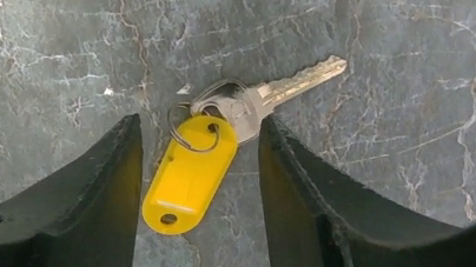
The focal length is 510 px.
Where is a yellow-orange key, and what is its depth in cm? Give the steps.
Location: (190, 173)
Opposite edges: (161, 161), (217, 189)
Apparent size = √((217 − 161)² + (189 − 161)²) = 63 px
Physical size ≈ 2.1 cm
Depth = focal length × physical size ÷ apparent size = 510 × 2.1 ÷ 63 = 17.0 cm
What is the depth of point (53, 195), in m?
0.09
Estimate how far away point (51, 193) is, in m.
0.09
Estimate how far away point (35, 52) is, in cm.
15.3
